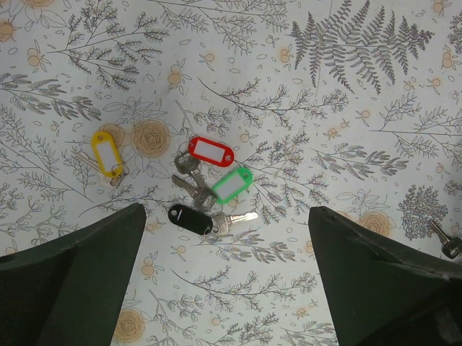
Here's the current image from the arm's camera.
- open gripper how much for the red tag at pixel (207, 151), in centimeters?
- 2.2 cm
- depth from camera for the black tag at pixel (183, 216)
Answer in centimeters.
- 29.2 cm
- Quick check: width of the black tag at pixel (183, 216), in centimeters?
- 2.1 cm
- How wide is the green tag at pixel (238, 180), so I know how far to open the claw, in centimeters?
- 2.2 cm
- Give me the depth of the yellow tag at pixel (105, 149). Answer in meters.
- 0.282 m
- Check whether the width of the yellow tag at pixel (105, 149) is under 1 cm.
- No
